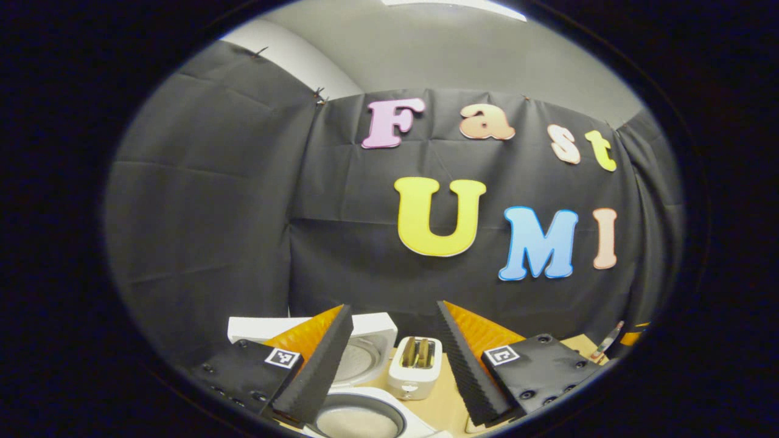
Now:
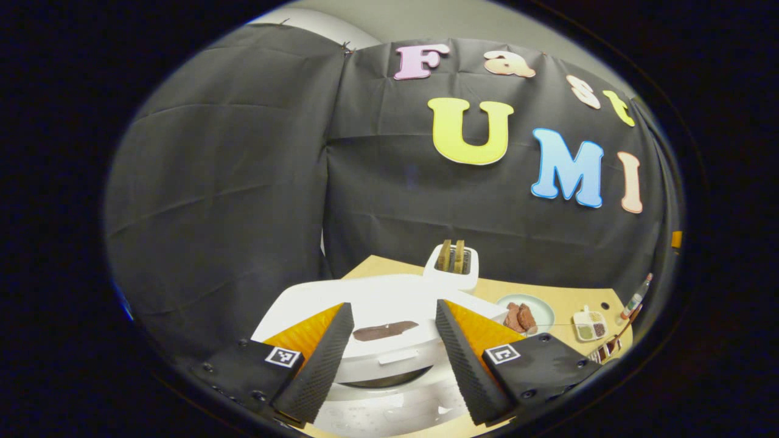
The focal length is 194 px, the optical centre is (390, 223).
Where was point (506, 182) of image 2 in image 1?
[473, 269]
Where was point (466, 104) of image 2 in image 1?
[435, 185]
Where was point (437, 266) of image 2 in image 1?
[401, 363]
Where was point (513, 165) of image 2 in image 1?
[482, 251]
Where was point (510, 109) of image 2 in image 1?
[482, 188]
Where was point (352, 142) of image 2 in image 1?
[315, 223]
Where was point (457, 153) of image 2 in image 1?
[423, 245]
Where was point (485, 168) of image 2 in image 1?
[453, 258]
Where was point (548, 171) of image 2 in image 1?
[517, 253]
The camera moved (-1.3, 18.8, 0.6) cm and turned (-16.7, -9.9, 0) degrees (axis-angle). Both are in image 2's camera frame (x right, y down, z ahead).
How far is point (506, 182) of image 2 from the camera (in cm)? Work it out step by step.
In image 1: (473, 269)
Lens distortion: too large to triangulate
Depth: about 64.2 cm
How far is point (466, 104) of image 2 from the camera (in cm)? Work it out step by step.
In image 1: (435, 185)
Lens distortion: too large to triangulate
Depth: about 62.2 cm
